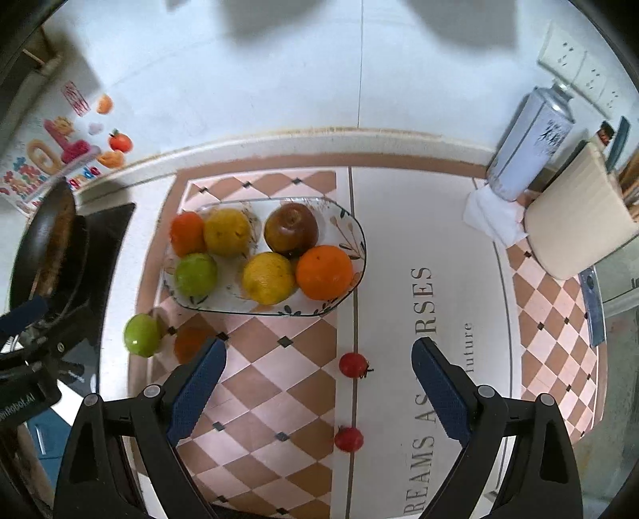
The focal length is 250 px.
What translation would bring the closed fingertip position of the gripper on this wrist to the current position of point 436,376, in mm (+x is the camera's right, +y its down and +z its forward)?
(46, 6, -46)

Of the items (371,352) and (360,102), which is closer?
(371,352)

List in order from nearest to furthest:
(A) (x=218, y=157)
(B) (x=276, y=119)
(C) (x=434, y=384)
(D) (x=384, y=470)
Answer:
1. (C) (x=434, y=384)
2. (D) (x=384, y=470)
3. (B) (x=276, y=119)
4. (A) (x=218, y=157)

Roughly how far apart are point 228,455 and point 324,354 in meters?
0.189

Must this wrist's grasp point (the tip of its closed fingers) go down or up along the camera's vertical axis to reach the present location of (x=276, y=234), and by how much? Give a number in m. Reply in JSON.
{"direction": "up", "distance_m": 0.077}

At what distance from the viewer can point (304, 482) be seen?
0.716 feet

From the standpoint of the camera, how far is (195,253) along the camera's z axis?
0.280m

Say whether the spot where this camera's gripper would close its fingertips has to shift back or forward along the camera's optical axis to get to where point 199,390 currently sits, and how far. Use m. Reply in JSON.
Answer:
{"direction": "back", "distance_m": 0.048}

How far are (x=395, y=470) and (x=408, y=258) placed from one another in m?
0.277

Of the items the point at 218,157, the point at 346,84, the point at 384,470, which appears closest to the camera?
the point at 384,470

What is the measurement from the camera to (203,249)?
0.295 metres

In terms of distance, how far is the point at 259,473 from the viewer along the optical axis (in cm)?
22.4

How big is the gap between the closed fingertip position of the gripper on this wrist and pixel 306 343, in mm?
162

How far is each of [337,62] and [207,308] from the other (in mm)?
360

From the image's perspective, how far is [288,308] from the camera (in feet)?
0.913

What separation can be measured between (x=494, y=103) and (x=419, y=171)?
18.8 cm

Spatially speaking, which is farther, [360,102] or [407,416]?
[360,102]

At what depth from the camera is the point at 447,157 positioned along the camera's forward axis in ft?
1.205

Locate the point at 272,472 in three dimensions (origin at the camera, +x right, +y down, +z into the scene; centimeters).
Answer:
(-5.6, 24.8, 22.5)

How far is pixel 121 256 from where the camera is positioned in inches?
13.82

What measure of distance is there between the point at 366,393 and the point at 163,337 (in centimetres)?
28.3

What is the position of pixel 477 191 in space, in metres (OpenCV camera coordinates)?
(0.269, -0.136, 0.338)

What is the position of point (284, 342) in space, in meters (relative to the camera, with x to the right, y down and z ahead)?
(-0.040, 0.086, 0.285)

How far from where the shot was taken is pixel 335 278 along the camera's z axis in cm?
25.2

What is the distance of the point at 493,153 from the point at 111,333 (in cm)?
75.2

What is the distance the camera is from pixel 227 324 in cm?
29.7
